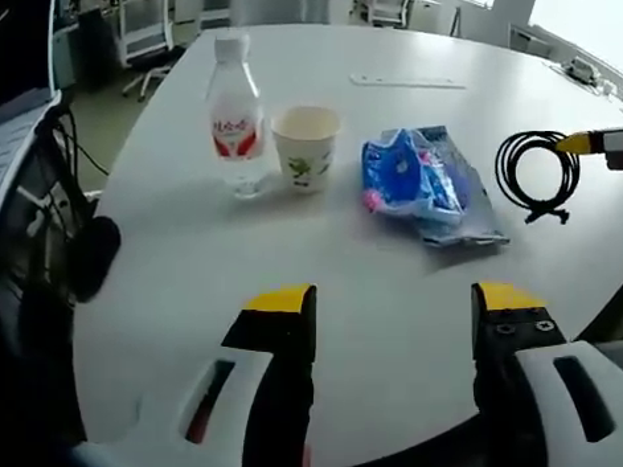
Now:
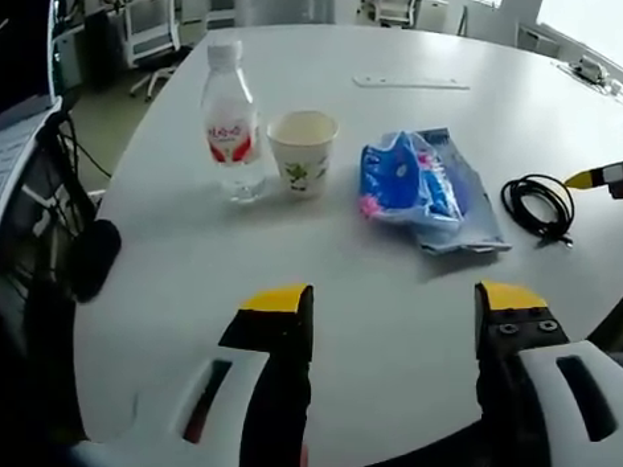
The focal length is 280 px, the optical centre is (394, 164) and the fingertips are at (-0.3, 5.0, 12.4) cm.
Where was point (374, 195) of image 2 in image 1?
[377, 189]
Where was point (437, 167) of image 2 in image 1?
[436, 163]
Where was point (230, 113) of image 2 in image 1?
[235, 107]
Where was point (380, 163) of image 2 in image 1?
[380, 159]
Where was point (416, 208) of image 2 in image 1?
[419, 201]
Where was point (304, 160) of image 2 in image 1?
[308, 155]
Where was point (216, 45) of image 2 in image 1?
[223, 39]
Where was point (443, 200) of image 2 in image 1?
[444, 194]
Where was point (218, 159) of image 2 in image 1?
[223, 153]
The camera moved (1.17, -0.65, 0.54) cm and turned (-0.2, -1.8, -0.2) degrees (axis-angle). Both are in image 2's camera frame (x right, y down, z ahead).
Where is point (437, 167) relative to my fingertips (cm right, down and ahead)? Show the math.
In image 1: (436, 163)
Lens distortion: small
With the camera's turn undone = (436, 163) rotated by (0.2, 1.8, 0.2) degrees = (445, 162)
Parallax in x = 445 - 437 = 8 px, too small to triangulate
Depth by eye: about 36.0 cm
Right of the camera = (x - centre x) * depth / focal length = (437 - 394) * 36.0 / 280 = 5.5 cm
Down from the camera = (y - centre y) * depth / focal length = (167 - 164) * 36.0 / 280 = 0.4 cm
From the fingertips = (right, down, depth) - fingertips = (5.5, 0.4, 36.0) - (-0.3, 5.0, 12.4) = (5.8, -4.6, 23.6) cm
Between the fingers? no
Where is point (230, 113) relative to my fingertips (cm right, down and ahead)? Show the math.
In image 1: (235, 107)
Lens distortion: too large to triangulate
Depth by eye: about 21.0 cm
Right of the camera: about -14.2 cm
Down from the camera: about -4.5 cm
From the fingertips = (right, down, depth) - fingertips = (-14.2, -4.5, 21.0) - (-0.3, 5.0, 12.4) = (-13.9, -9.5, 8.6) cm
Between the fingers? no
